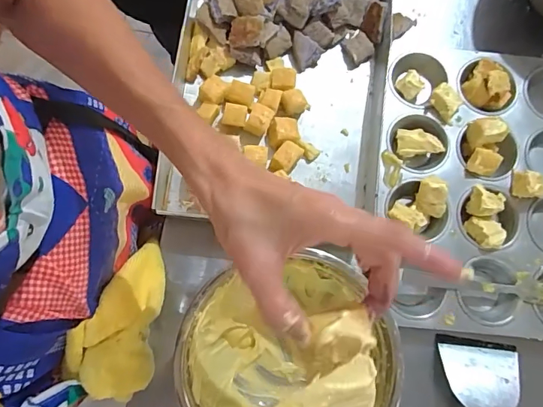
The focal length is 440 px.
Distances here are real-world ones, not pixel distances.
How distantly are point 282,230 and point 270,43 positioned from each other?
1.157 ft

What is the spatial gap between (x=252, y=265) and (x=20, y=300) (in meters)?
0.18

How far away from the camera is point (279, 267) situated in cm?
24.6

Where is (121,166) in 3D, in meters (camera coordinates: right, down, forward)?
(-0.139, -0.034, 0.410)

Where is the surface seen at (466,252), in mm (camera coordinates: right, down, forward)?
(218, 55, 495)

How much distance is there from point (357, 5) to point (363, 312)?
0.42m

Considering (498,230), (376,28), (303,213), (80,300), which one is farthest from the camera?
(376,28)

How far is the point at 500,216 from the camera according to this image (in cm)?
50.5

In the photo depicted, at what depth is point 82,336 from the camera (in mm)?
374

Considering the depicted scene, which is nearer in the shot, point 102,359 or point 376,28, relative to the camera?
point 102,359

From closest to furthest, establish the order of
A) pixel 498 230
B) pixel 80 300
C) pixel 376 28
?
pixel 80 300, pixel 498 230, pixel 376 28

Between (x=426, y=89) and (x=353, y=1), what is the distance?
0.14m

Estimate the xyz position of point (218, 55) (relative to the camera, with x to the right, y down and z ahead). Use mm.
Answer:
(-63, -176, 525)

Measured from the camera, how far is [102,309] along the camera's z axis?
1.261ft

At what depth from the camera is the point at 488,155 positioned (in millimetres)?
499

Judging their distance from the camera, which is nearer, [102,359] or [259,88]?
[102,359]

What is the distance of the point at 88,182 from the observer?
35.8cm

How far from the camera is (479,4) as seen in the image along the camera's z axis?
579 mm

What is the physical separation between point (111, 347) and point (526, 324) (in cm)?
42.1

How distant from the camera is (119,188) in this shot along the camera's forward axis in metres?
0.40

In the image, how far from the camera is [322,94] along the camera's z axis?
0.55m

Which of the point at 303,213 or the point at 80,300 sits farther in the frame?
the point at 80,300

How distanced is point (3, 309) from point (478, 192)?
1.536 ft
